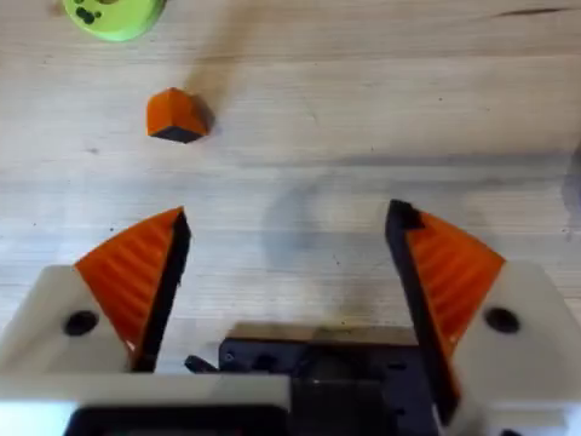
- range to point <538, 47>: 0.358 metres
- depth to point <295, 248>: 0.392 metres
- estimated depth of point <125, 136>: 0.397 metres
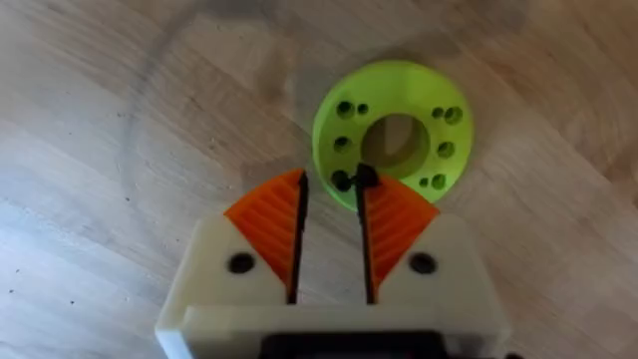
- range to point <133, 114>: 0.200 metres
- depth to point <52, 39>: 0.184 metres
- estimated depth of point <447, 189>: 0.210 metres
